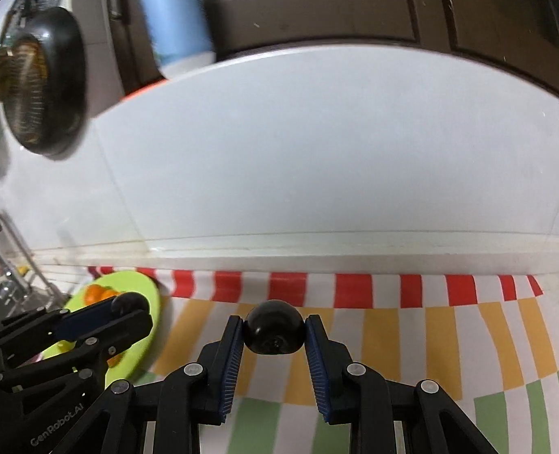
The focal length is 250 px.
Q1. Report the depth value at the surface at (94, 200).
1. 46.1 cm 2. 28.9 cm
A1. 2.

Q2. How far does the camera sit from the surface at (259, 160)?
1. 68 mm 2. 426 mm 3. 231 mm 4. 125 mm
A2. 3.

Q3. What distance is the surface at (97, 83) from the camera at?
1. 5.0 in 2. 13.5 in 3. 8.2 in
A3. 3.

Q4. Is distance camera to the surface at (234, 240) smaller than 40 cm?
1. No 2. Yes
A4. 2.

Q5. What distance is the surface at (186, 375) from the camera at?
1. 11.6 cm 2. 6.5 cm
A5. 2.

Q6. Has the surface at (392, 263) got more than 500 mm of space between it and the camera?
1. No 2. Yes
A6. 1.

